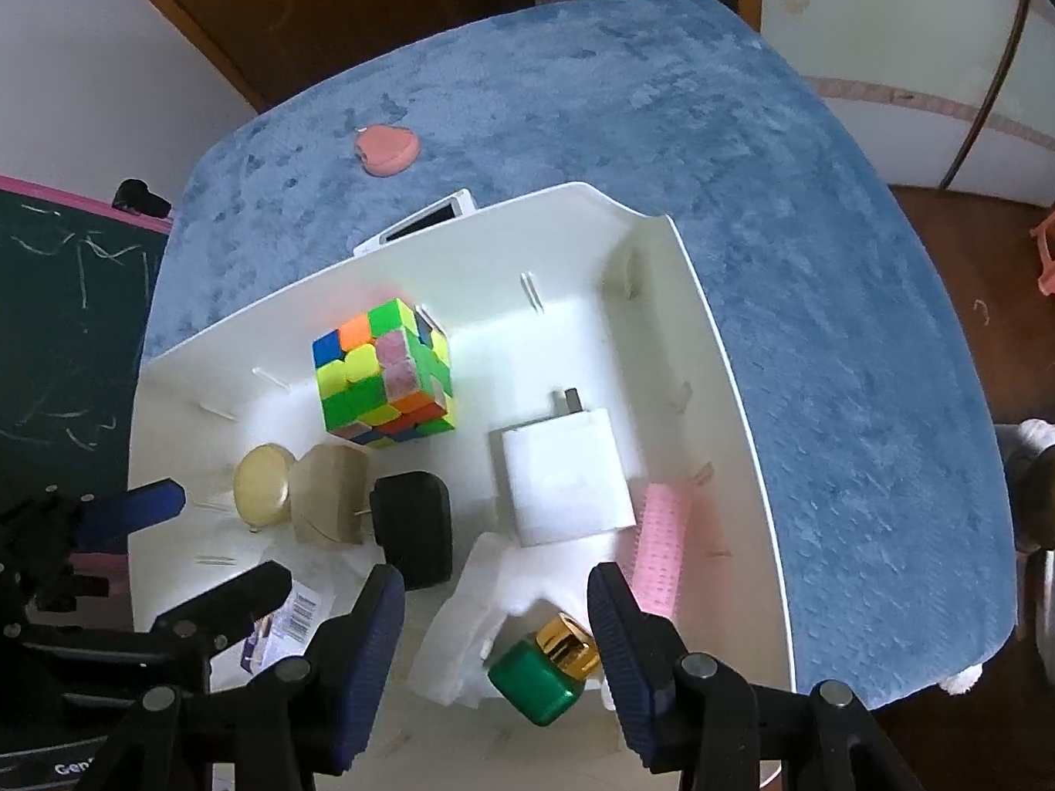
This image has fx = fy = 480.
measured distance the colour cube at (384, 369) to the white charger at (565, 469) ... 95 mm.
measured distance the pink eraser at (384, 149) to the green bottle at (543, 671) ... 371 mm.
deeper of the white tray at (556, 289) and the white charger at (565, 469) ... The white tray.
